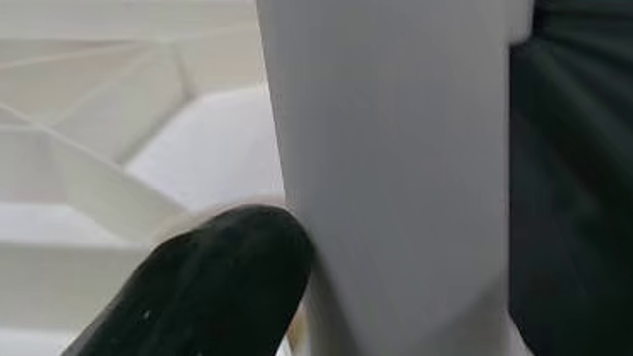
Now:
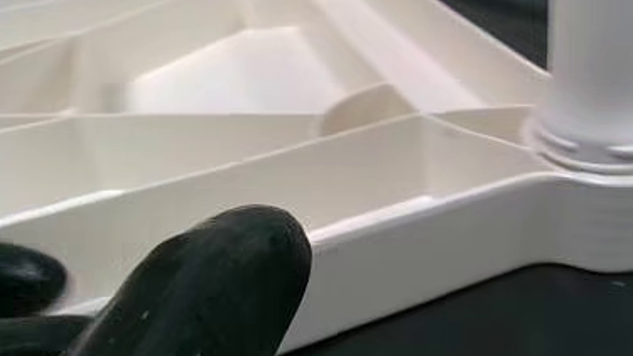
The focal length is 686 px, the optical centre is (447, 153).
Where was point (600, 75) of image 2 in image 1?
moved
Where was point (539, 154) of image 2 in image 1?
moved
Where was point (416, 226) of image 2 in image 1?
hidden
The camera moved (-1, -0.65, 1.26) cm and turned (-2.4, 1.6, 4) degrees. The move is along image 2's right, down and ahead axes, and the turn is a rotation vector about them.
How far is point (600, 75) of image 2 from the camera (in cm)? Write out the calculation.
Same point in image 1: it moved, so can't triangulate
Depth by eye ≈ 19.0 cm
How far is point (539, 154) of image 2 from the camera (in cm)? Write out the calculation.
Same point in image 1: it moved, so can't triangulate
Depth by eye ≈ 20.7 cm
